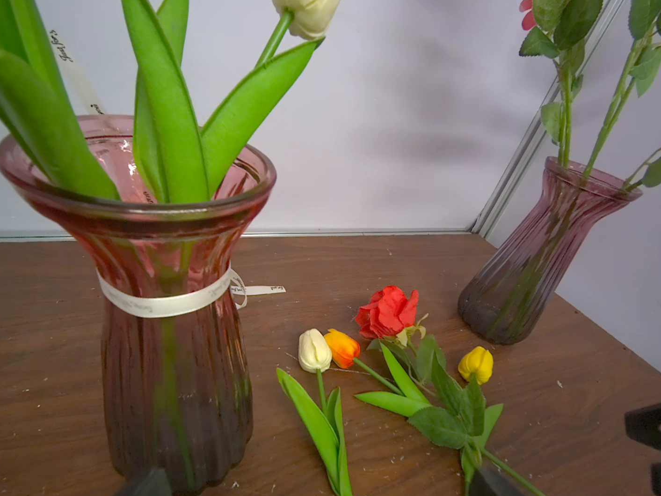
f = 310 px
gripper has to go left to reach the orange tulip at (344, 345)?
no

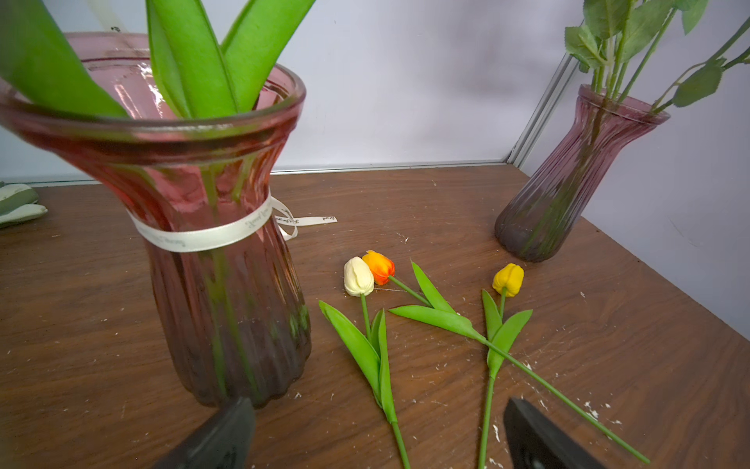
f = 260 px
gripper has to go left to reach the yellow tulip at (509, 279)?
no

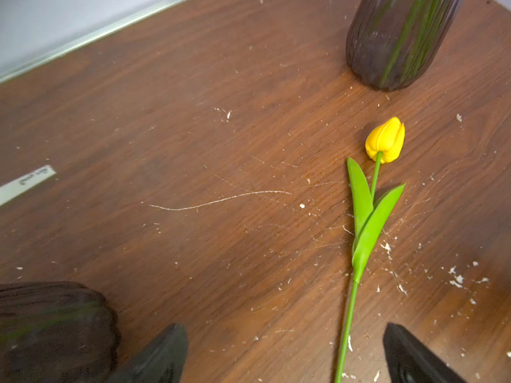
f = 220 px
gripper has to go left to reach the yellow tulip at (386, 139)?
no

